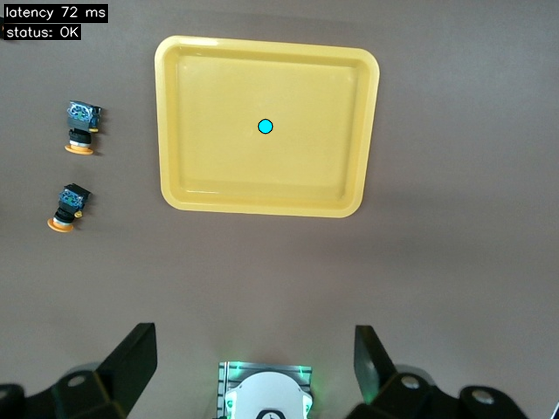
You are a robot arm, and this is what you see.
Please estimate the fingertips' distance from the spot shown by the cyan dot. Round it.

approximately 17 in

